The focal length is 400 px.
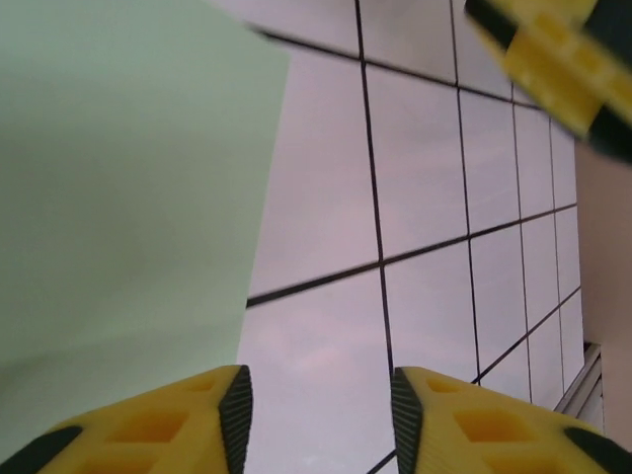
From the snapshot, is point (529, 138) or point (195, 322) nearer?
point (195, 322)

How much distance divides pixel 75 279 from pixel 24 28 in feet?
0.213

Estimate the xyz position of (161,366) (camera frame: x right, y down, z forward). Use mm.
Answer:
(-48, 40, 124)

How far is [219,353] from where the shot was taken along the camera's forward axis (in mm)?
138

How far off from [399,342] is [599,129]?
132mm

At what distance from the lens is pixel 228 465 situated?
7.5 cm

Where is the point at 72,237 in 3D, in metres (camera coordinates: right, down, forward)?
(-0.066, 0.000, 0.107)

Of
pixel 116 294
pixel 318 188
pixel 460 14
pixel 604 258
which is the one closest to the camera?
pixel 116 294

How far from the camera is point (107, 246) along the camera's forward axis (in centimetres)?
11.4

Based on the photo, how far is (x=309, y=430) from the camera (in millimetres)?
167

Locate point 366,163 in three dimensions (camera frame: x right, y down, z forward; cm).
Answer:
(2.4, -3.6, 19.6)

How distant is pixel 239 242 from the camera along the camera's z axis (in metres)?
0.144

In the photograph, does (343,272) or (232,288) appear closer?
(232,288)

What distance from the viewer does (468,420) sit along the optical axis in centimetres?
6.9

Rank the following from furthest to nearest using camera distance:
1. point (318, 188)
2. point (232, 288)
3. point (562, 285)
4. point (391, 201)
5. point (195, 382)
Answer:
point (562, 285) > point (391, 201) > point (318, 188) > point (232, 288) > point (195, 382)

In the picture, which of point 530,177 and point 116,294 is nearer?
point 116,294

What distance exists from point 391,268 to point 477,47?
188mm

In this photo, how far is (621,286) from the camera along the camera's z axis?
51.4cm

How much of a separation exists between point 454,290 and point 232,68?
0.621ft

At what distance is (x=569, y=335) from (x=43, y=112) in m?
0.513

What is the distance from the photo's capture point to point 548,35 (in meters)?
0.100

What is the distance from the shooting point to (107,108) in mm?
114

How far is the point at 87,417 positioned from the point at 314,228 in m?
0.116
